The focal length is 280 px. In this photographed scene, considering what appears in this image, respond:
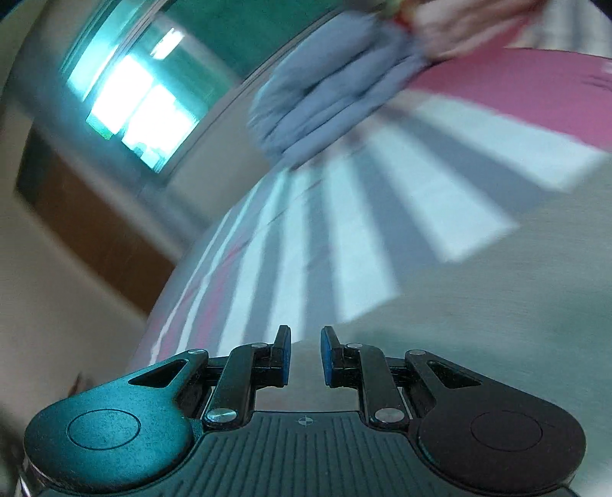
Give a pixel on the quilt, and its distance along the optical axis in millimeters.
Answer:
(325, 96), 618 millimeters

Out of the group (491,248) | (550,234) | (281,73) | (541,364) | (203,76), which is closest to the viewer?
(541,364)

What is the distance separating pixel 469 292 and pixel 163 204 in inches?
69.48

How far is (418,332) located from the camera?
0.509 feet

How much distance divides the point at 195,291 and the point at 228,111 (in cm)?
120.3

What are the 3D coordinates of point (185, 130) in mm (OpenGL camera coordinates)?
(-766, 846, -1502)

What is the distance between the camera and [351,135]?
0.553m

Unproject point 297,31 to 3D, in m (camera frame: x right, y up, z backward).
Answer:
(-0.059, 1.313, -1.179)

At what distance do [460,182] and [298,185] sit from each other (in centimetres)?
40.0

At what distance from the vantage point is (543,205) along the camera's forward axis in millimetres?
133

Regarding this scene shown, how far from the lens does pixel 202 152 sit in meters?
1.504

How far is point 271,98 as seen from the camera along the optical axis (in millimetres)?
639

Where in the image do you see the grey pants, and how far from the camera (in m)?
[478,325], 0.128 m

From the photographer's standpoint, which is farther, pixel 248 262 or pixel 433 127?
pixel 248 262

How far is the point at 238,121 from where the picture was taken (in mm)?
1410

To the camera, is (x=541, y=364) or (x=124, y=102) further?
(x=124, y=102)

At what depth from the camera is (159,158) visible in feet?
5.224

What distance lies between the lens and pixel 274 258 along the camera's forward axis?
0.398m

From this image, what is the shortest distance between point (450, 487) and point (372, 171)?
36.2 cm
